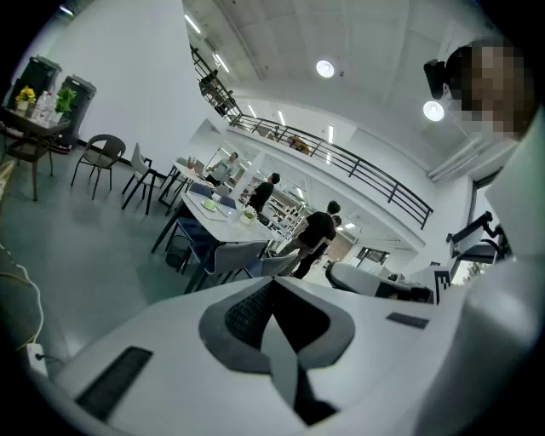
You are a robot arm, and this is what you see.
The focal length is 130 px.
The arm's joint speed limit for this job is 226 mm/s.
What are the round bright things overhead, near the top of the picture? Ceiling lights
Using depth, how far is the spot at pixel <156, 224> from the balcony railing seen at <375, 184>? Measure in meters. Roughly 4.80 metres in a straight line.
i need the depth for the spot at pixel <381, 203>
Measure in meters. That's 2.69 metres.
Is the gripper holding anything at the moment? No, the gripper doesn't appear to be holding anything.
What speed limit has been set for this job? 226 mm/s
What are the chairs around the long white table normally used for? Sitting on
